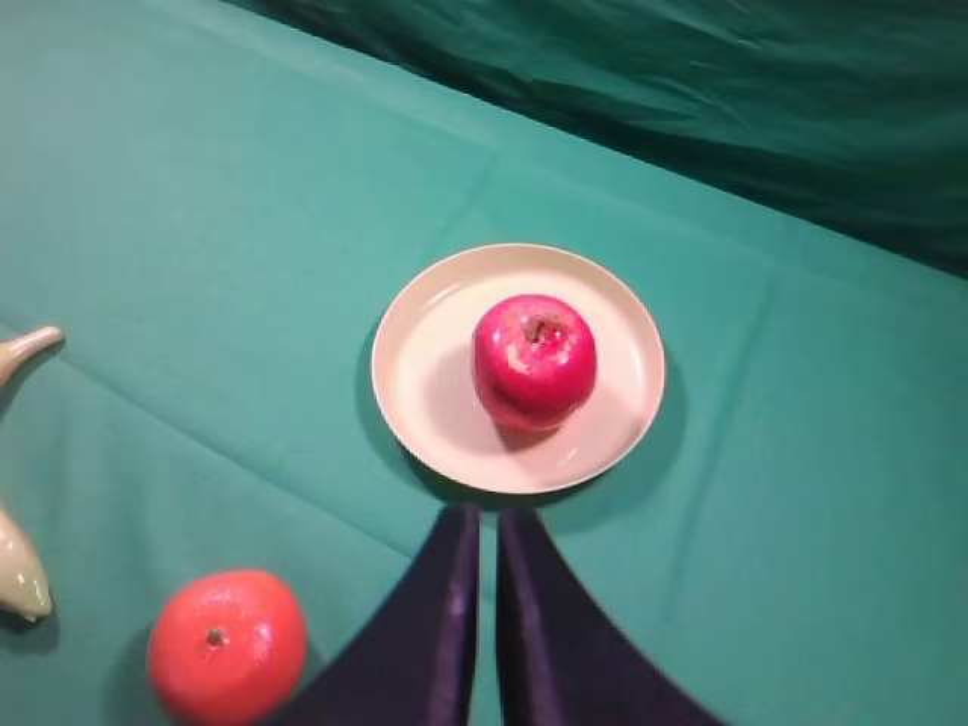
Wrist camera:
Splitting the image with a vertical line between the orange-red tomato-like fruit @ (227, 646) and the apple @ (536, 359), is the apple in the left or right part?
right
Which direction, left or right from the camera's perspective, does the orange-red tomato-like fruit @ (227, 646) travel if someone pushes it directly away from the apple?
left
If pixel rows were numbered from the bottom of the photo upward, which of the apple or the orange-red tomato-like fruit @ (227, 646) would sit on a higher-numbered row?
the apple
If the ratio of the length of the apple to the length of the plate @ (428, 401) were reported as greater than 1, would that be an error?
yes
If a lid made to fit the apple were put over the plate @ (428, 401), would it be too small?
yes
If y increases upward from the bottom of the image, is the y of the orange-red tomato-like fruit @ (227, 646) minus the y of the apple positive or negative?
negative
